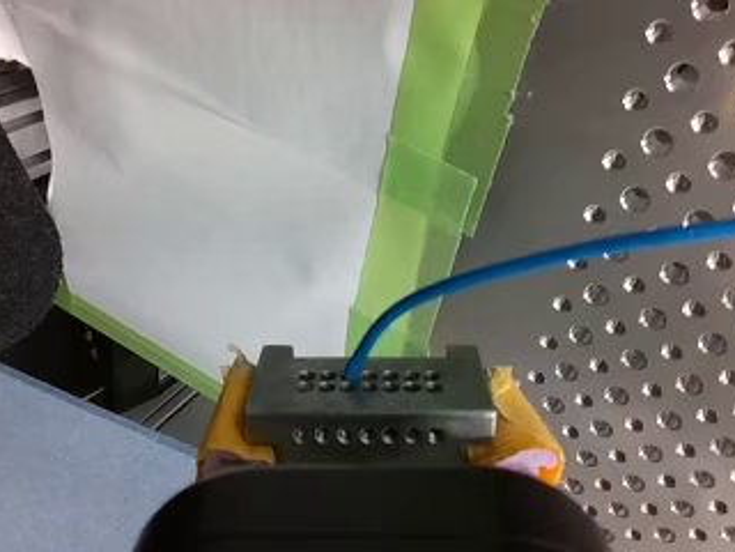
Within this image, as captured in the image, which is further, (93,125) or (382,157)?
(93,125)

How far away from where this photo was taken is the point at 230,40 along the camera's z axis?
0.295 meters

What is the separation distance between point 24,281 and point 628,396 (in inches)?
15.52

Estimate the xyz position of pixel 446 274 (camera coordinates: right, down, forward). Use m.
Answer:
(0.033, 0.000, 0.285)

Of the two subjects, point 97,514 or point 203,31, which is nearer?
point 203,31

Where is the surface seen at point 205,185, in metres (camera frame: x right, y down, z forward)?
(-0.083, -0.046, 0.354)

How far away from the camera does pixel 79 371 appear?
89.2 centimetres

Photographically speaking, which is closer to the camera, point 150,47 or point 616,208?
point 616,208

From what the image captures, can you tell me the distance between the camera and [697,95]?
0.198m

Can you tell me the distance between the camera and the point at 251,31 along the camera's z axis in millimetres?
284

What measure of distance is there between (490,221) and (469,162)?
0.079ft

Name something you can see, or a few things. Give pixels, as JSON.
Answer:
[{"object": "cable", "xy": [556, 256]}]

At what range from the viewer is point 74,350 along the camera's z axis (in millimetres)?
875

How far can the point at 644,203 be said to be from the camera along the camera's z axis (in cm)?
22.4

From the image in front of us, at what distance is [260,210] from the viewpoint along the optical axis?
334mm

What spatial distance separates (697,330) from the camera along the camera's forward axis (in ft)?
0.769

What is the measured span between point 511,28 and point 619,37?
1.29 inches

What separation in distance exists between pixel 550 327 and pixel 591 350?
0.017 metres
